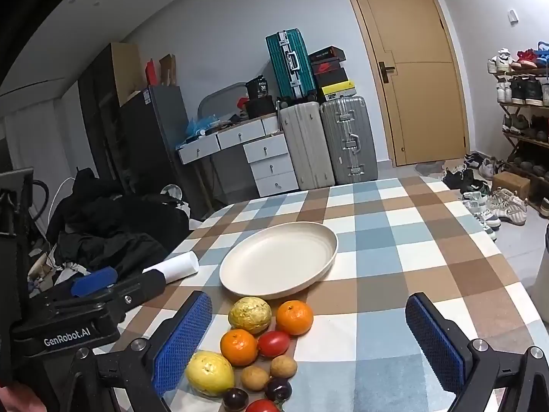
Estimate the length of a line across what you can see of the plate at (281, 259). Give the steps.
Real span ≈ 19.5 cm
Edge pixels: (220, 280), (337, 241)
Apparent span = √((337 - 220)² + (280 - 241)²) = 123 px
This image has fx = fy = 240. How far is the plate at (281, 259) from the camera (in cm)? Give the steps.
Distance = focal length × real span / apparent span = 240 × 19.5 / 123 = 38.0 cm
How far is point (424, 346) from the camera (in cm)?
8.4
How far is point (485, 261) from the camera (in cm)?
25.9
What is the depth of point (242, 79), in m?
1.934
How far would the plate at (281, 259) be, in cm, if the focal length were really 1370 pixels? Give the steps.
Distance = focal length × real span / apparent span = 1370 × 19.5 / 123 = 217.2 cm
